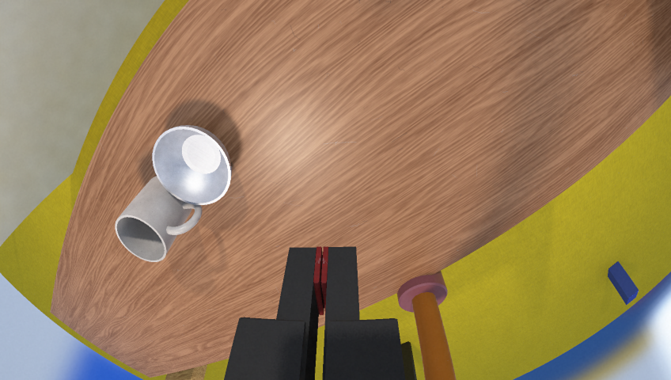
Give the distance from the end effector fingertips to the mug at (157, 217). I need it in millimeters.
275 mm
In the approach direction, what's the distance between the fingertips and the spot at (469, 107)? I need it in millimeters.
229 mm
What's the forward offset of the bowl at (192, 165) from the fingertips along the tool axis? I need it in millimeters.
218 mm
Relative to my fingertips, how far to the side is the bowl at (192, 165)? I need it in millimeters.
left 182 mm
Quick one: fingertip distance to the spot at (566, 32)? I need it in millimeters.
387 mm
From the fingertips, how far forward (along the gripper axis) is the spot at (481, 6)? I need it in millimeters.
228 mm
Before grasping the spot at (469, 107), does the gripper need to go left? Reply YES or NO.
NO
